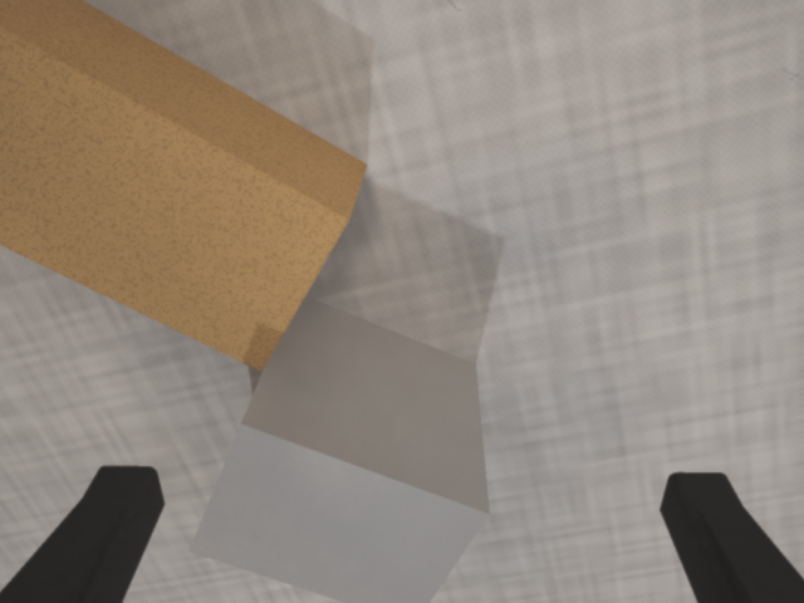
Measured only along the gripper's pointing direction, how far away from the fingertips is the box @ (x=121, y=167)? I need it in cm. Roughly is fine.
10 cm or so.
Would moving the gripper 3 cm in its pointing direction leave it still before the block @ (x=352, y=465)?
yes
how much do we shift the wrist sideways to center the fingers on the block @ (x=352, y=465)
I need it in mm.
It comes to 19 mm left.
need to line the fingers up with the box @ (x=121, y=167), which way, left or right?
Hmm, left.
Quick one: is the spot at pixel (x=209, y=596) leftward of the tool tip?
yes
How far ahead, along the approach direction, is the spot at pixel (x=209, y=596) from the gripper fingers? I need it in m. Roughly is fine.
Roughly 0.15 m ahead of the tips.
